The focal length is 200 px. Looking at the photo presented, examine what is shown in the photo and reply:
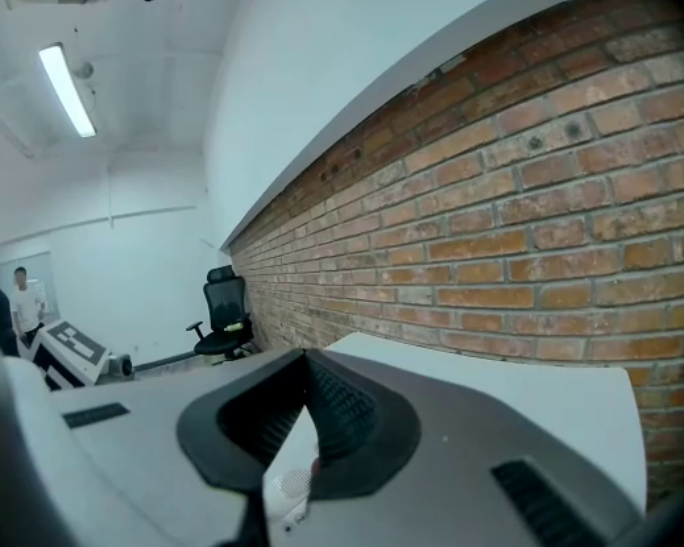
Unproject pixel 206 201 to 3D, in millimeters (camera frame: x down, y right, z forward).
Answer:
(-1052, -1969, 2381)

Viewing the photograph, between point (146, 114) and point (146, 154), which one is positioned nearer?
point (146, 114)

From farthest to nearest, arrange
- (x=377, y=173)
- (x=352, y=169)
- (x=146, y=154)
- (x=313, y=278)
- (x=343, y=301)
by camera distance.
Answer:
(x=146, y=154)
(x=313, y=278)
(x=343, y=301)
(x=352, y=169)
(x=377, y=173)

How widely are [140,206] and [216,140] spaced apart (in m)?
1.58

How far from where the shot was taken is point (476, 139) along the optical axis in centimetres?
34.1

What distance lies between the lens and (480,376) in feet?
1.28

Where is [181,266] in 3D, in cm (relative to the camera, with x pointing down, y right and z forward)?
(-5.4, -214.3, 215.9)

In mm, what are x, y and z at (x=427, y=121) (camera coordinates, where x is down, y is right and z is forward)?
(-363, 223, 401)

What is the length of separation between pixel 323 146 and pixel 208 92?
2291 mm

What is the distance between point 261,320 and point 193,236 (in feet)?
5.38

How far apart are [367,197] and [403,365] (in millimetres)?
503

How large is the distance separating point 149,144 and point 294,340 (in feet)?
11.05

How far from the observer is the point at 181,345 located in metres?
2.09

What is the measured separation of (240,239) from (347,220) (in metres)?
1.61

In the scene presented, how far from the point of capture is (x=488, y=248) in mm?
396

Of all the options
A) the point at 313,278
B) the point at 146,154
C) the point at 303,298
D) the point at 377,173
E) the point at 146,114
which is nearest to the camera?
the point at 377,173

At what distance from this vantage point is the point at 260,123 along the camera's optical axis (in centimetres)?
73.6

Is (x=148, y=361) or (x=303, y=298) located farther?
(x=148, y=361)

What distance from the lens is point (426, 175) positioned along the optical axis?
453 mm

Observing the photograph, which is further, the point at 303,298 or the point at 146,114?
the point at 146,114

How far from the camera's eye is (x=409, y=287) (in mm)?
573

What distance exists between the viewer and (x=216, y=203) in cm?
189.8

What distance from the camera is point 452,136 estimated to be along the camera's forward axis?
1.229ft
